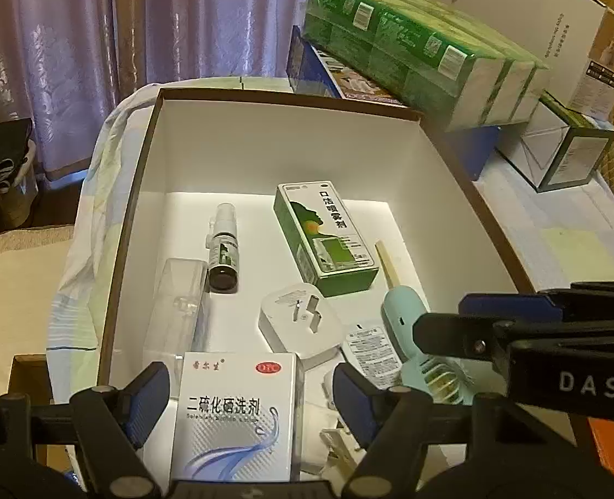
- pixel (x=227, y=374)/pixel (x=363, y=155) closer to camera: pixel (x=227, y=374)
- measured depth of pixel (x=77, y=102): 128 centimetres
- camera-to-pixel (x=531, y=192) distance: 56 centimetres
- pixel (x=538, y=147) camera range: 54 centimetres
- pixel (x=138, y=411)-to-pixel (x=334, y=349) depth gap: 19 centimetres
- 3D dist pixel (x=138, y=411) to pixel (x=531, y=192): 61 centimetres
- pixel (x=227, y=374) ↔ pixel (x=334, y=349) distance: 10 centimetres
